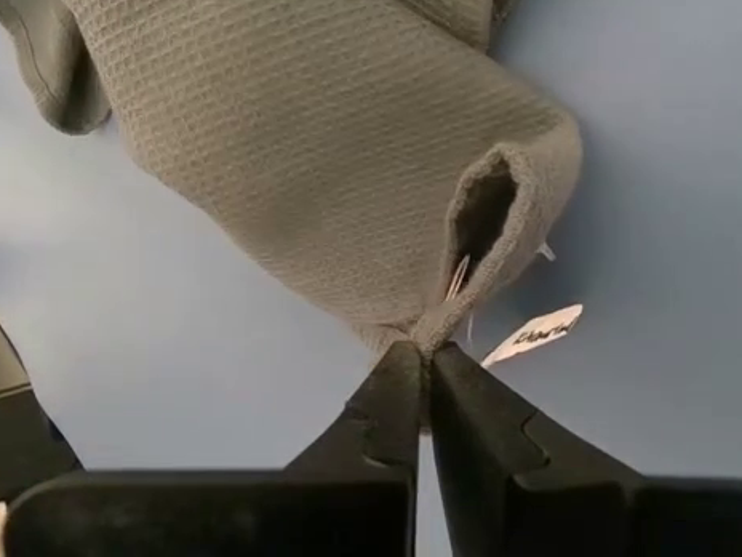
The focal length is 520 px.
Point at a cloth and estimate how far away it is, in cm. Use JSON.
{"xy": [320, 111], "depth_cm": 14.5}
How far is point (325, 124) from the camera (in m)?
0.147
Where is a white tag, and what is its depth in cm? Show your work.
Pixel: (547, 327)
Edge pixels: (495, 349), (579, 315)
Apparent size = √((579 − 495)² + (349 − 315)²) = 91 px
Physical size ≈ 3.2 cm
Depth = focal length × physical size ÷ apparent size = 520 × 3.2 ÷ 91 = 18.3 cm
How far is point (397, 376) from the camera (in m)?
0.085
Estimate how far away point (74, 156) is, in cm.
38.3
